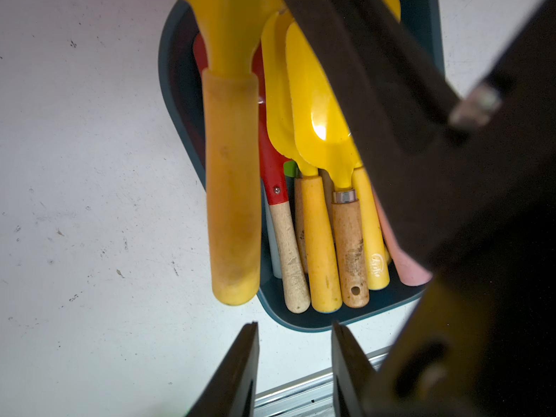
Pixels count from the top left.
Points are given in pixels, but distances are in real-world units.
Judging from the image, how far is the spot at pixel x=96, y=108 from the spot at pixel x=128, y=245? Answer: 0.120 m
What's the camera's distance to the spot at pixel x=223, y=109? Answer: 0.088 m
Estimate how far from the lens the spot at pixel x=128, y=245 is. Answer: 0.246 m
Work out how far the spot at pixel x=182, y=333 is from the camera's viewpoint. Answer: 0.293 m
